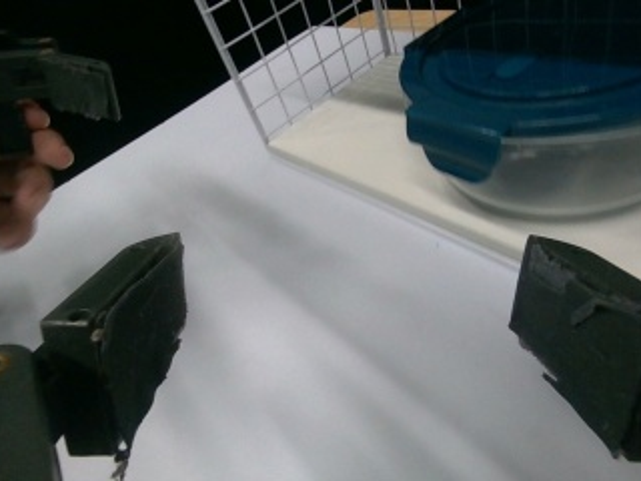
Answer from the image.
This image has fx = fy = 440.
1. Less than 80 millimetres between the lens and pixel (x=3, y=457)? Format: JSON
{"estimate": true}
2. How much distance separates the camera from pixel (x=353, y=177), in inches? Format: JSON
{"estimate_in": 11.5}
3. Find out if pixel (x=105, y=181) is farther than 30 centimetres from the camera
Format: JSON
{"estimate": true}
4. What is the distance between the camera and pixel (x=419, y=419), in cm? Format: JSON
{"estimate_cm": 18.2}
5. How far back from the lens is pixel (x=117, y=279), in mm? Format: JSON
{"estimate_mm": 71}
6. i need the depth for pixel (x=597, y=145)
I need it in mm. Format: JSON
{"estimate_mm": 166}
